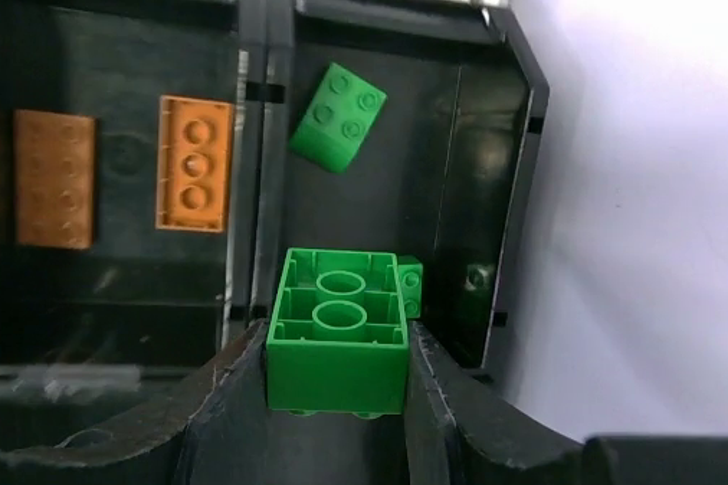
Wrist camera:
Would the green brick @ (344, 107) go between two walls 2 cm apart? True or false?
False.
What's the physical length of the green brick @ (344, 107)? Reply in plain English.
Maybe 4.7 cm.
